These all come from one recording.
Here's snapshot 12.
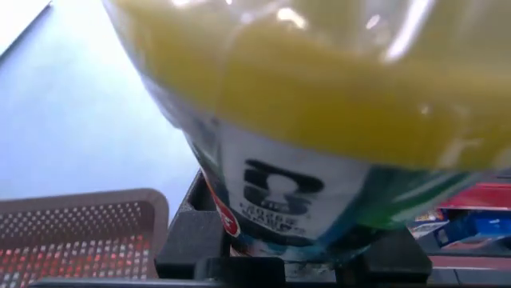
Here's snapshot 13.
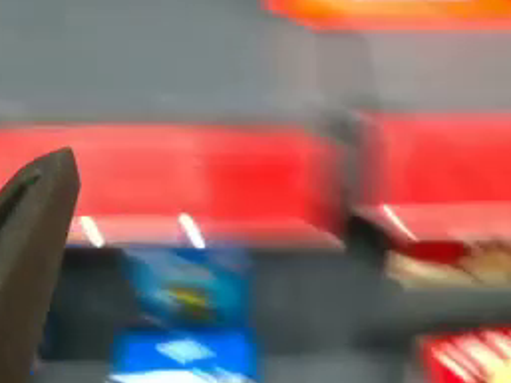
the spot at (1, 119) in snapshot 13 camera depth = 219 millimetres.
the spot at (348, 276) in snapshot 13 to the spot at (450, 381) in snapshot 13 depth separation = 172 millimetres.
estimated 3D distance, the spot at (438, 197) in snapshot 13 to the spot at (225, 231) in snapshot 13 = 76 millimetres.
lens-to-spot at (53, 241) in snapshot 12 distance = 350 millimetres.
